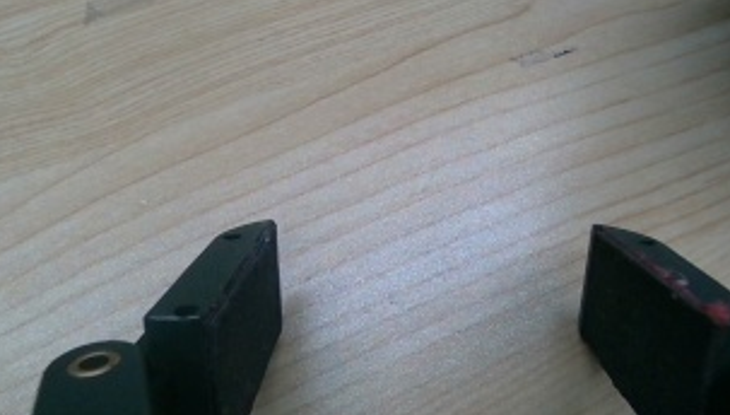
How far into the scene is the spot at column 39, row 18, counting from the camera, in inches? 6.3 in
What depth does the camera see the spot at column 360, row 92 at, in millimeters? 141 mm
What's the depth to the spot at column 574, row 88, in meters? 0.140 m
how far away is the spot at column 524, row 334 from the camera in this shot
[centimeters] 10.4 cm
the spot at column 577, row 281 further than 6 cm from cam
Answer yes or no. yes
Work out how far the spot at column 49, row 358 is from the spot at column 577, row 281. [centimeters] 11.0 cm
